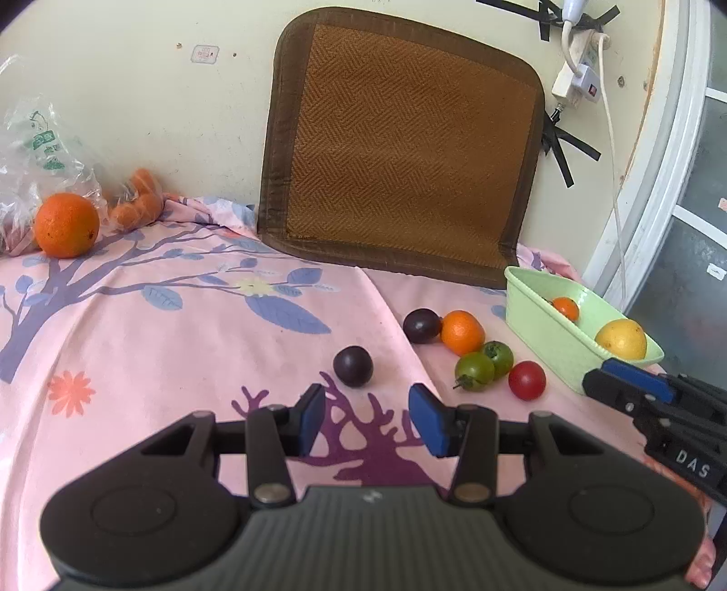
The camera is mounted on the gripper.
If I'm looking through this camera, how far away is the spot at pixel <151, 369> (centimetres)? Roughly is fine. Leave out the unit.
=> 16
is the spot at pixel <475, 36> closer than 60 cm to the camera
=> Yep.
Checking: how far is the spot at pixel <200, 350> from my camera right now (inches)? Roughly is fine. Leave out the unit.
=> 7
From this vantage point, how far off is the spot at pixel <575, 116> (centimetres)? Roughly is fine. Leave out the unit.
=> 43
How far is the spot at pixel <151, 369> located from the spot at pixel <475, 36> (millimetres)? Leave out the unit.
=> 521
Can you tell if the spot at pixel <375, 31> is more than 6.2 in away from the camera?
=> Yep.
